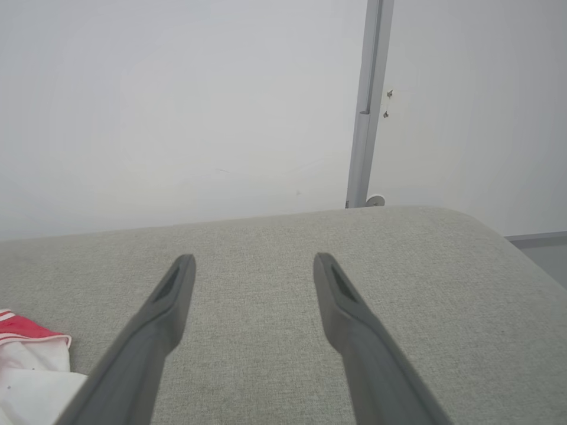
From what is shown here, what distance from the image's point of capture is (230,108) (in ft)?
1.647

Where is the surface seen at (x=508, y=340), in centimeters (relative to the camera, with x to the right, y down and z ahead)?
(19.3, 11.0, 26.8)

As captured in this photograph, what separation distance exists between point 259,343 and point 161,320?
0.194 meters

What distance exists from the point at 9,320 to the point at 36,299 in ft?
0.170

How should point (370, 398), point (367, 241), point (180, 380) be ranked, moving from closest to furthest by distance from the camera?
1. point (370, 398)
2. point (180, 380)
3. point (367, 241)

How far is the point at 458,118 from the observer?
0.630 meters

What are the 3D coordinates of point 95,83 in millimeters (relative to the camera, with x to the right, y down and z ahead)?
(-305, -212, 440)

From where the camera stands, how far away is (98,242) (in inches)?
15.12

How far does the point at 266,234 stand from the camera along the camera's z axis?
393mm

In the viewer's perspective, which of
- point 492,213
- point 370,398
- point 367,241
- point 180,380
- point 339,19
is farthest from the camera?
point 492,213

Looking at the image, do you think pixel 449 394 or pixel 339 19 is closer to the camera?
pixel 449 394

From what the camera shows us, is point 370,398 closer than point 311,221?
Yes

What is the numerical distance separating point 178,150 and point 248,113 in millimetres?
145

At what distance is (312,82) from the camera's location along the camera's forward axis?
0.508 meters

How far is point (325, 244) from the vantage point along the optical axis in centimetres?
37.4

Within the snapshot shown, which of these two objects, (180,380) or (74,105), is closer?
(180,380)

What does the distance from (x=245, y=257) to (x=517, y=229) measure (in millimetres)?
805

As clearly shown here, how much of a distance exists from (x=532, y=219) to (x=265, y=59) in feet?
2.602

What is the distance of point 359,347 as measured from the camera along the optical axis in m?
0.073

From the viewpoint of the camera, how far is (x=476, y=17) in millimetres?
537

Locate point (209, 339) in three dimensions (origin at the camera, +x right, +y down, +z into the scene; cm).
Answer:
(-6.5, 11.3, 25.2)

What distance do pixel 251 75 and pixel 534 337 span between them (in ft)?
1.580

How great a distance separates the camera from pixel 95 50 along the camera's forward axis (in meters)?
0.418
